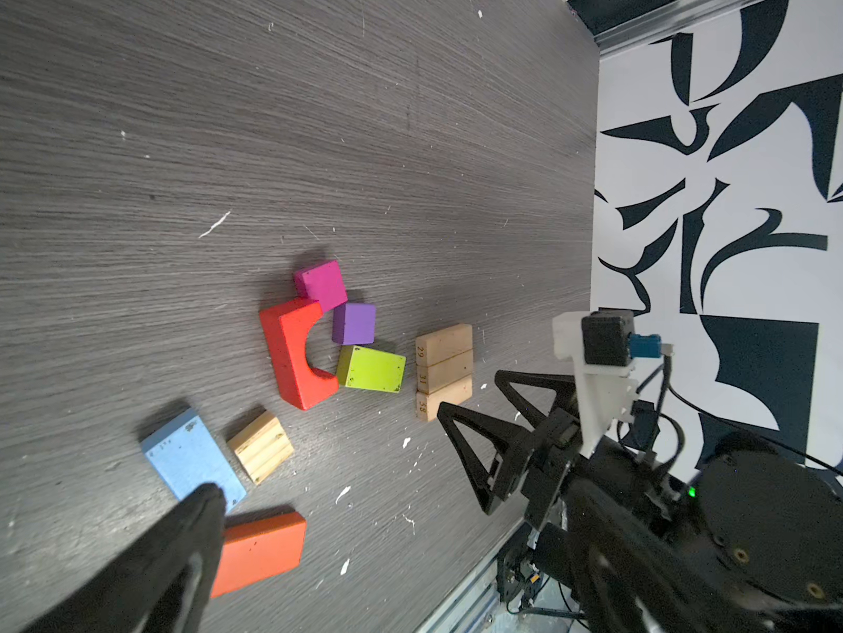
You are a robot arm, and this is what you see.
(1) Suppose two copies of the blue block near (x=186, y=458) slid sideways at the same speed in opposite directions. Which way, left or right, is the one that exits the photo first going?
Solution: left
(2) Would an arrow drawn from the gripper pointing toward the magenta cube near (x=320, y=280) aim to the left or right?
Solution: left
